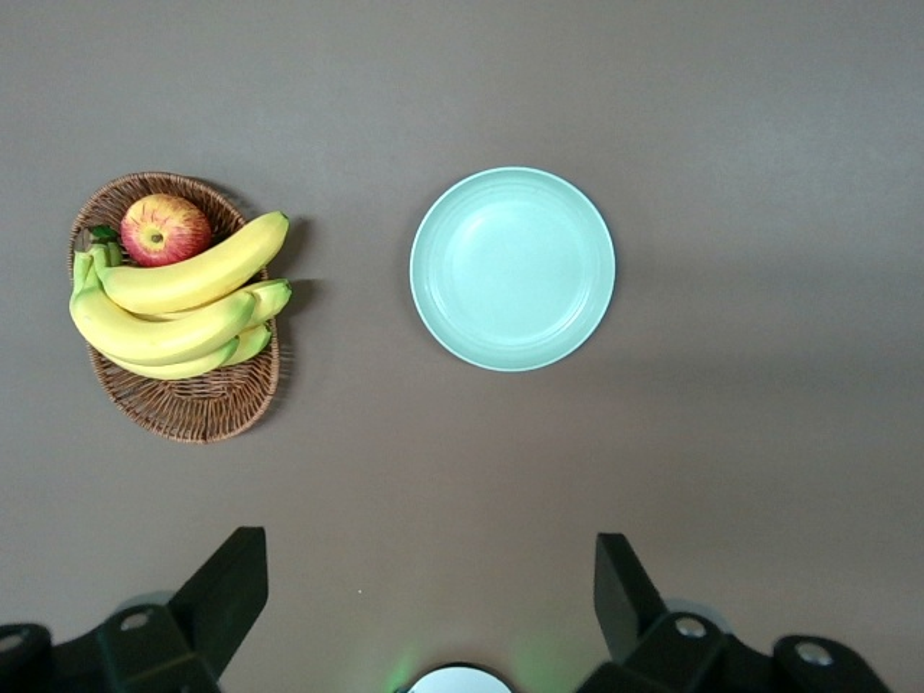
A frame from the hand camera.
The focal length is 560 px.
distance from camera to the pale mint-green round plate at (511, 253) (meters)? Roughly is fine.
approximately 0.56 meters
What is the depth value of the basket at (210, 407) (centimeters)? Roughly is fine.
approximately 61 centimeters
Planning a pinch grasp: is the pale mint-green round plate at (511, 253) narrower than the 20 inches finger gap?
yep
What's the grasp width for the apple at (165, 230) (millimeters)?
approximately 75 millimeters
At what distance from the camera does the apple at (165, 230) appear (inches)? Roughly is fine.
approximately 20 inches
